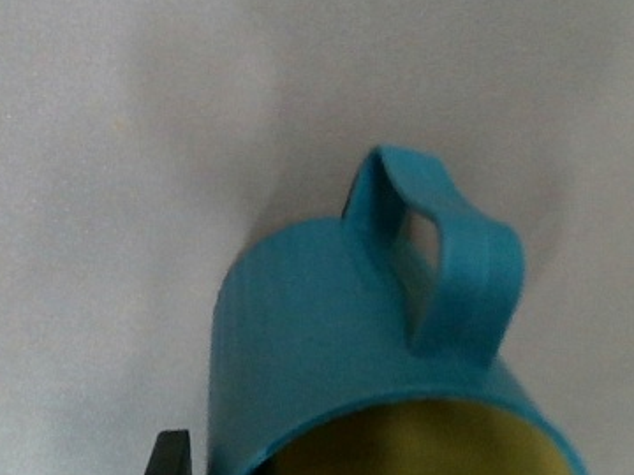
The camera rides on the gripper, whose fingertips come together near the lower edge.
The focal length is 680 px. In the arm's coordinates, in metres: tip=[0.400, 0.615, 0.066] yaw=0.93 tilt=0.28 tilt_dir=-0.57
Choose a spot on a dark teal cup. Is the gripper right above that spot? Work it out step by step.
Dark teal cup: pixel (365, 386)
Going straight down, the gripper lands at: (216, 465)
Error right in the picture ≈ 0.029 m
Error up in the picture ≈ 0.043 m
Picture right, in the arm's axes = (cos(yaw), sin(yaw)) = (cos(0.93), sin(0.93)) = (0.598, 0.802)
Picture up, in the arm's axes = (-sin(yaw), cos(yaw)) = (-0.802, 0.598)
Move = error right × picture right + error up × picture up = 0.029 × (0.598, 0.802) + 0.043 × (-0.802, 0.598) = (-0.017, 0.049) m
Goal = tip + move = (0.400, 0.615) + (-0.017, 0.049) = (0.383, 0.664) m
Distance to move = √((-0.017)² + 0.049²) = 0.052 m
Lined up (within 0.02 m)? 0.052 ≥ 0.02, so no
